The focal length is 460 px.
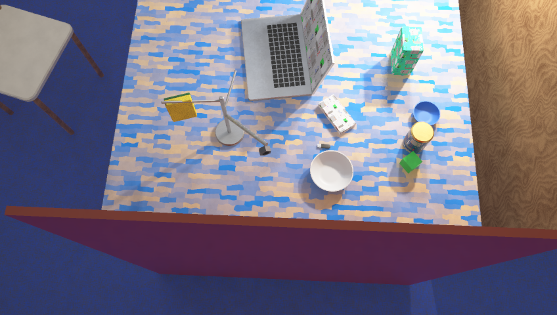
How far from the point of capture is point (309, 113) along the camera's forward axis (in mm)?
1609

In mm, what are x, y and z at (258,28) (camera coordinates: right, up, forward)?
(-75, 480, 1709)

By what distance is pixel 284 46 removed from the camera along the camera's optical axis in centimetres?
168.4

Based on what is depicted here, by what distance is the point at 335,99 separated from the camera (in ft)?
5.26

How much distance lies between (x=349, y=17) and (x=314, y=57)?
11.07 inches

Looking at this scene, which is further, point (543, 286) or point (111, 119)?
point (111, 119)

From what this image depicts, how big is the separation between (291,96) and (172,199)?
0.54 metres

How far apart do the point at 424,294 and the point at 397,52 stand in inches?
51.08

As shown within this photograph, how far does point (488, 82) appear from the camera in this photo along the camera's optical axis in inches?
68.51

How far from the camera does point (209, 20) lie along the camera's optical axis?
5.687 ft

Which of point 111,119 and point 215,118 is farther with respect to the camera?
point 111,119

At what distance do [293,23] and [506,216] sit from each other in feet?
3.33

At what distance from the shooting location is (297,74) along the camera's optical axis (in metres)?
1.65

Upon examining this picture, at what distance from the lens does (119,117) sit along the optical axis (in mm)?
1599

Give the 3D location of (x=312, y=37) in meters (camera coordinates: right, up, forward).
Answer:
(0.118, 0.419, 1.605)

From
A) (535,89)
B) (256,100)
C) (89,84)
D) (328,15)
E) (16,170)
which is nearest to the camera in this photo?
(535,89)

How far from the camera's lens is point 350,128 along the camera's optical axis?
1585 millimetres

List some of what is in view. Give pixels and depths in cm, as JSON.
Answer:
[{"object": "laptop", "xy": [287, 53], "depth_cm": 167.3}, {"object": "bowl", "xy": [426, 112], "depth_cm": 160.8}, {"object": "can", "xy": [418, 137], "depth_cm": 146.2}]
